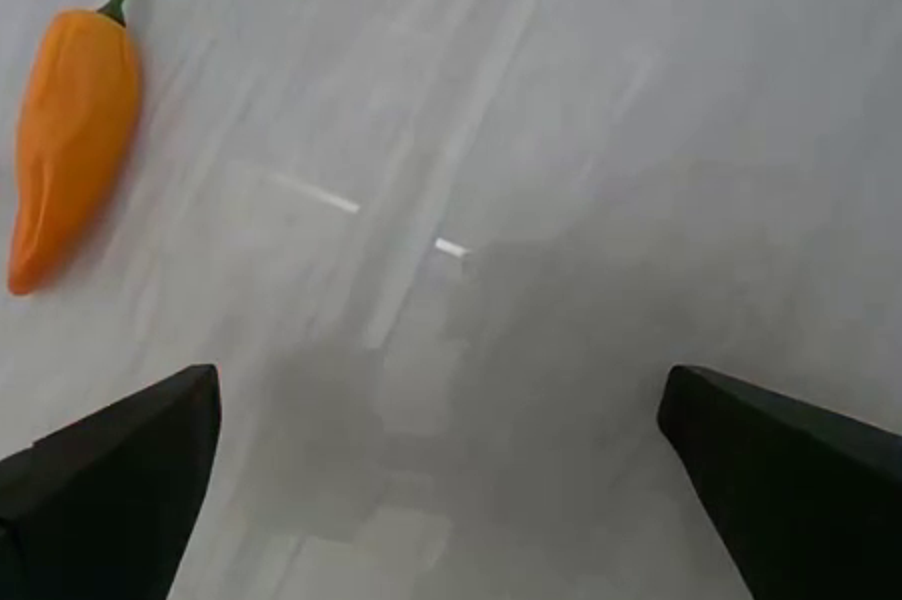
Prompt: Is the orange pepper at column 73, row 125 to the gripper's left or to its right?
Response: Left

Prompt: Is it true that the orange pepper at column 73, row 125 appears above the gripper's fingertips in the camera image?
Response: Yes

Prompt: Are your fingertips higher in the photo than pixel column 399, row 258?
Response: No

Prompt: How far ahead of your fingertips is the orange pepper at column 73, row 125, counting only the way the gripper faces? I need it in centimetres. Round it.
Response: 3 centimetres

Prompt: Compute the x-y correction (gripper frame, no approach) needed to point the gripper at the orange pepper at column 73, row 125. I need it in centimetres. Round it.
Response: 7 centimetres to the left and 4 centimetres up

